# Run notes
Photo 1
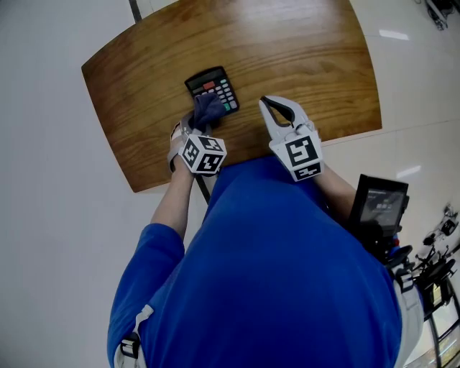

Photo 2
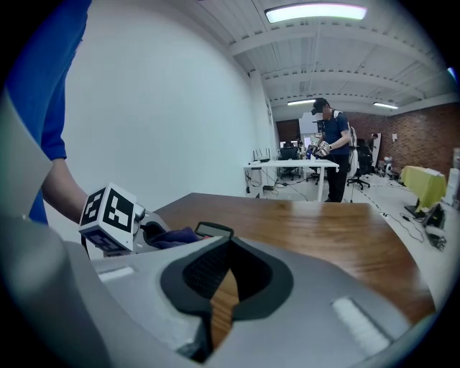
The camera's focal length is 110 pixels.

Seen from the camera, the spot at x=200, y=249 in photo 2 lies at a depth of 70 millimeters.
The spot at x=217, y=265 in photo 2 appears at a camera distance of 77 millimeters.
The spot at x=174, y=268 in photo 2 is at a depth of 50 millimeters.
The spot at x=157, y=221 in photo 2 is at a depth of 214 millimeters.
